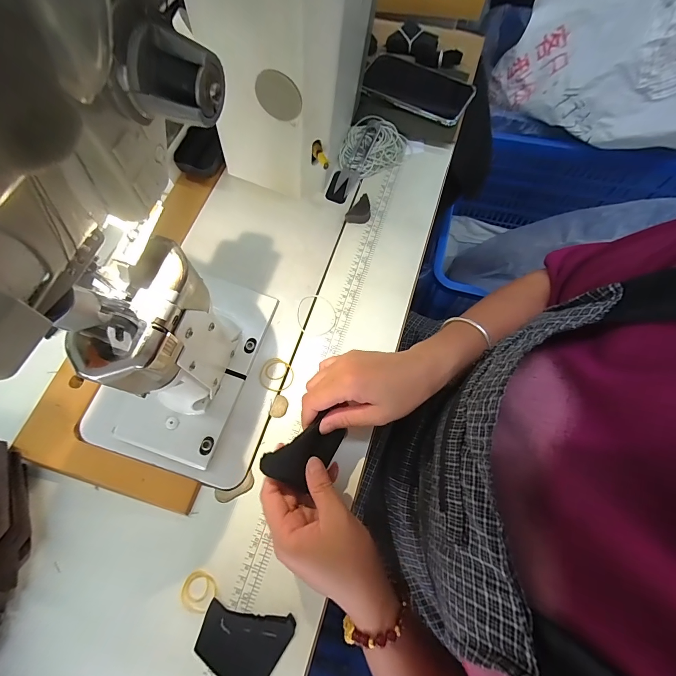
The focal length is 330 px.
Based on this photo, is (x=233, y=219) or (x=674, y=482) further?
(x=233, y=219)

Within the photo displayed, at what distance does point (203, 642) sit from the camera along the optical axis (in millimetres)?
294

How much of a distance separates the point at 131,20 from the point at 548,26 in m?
0.926

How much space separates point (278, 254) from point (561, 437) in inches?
13.67

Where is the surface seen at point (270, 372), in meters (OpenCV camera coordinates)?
(-0.076, 0.039, 0.377)

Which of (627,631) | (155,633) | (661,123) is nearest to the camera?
(627,631)

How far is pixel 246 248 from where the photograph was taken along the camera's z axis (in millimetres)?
422

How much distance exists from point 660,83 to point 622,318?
724mm

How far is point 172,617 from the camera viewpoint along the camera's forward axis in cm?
30.3

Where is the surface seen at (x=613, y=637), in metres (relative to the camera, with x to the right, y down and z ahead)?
(0.122, 0.133, 0.147)

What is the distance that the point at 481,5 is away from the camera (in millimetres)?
617

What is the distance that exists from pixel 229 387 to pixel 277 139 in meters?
0.281

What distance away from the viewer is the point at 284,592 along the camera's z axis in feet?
1.006

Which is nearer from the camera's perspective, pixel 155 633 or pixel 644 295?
pixel 644 295

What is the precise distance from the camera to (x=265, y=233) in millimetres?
432

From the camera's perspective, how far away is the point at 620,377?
0.192m

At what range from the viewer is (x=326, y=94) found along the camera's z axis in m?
0.339

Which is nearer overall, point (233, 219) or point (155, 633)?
point (155, 633)

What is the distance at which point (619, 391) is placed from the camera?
0.188m

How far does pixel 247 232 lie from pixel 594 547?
431 mm

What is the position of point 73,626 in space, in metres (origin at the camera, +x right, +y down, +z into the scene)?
(-0.241, 0.262, 0.303)

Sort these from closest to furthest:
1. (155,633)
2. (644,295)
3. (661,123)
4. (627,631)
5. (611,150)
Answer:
(627,631)
(644,295)
(155,633)
(661,123)
(611,150)

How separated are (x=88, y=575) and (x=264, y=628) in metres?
0.177
